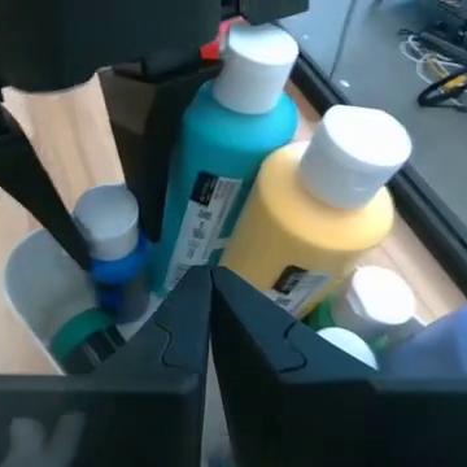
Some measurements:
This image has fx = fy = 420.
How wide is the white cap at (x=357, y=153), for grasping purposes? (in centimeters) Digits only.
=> 2.7
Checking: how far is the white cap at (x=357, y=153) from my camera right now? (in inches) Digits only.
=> 4.8
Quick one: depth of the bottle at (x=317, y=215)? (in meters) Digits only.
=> 0.138
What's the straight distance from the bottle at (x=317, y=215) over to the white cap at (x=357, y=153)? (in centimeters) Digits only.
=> 2.5
